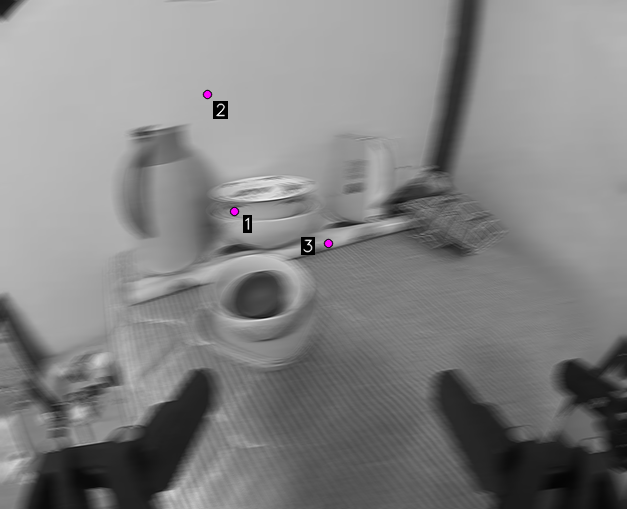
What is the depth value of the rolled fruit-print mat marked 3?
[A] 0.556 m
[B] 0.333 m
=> [A]
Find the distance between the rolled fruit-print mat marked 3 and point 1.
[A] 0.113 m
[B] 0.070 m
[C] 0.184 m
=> [C]
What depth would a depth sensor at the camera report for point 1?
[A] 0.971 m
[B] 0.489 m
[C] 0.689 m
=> [B]
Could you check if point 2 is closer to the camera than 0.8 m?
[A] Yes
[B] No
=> [A]
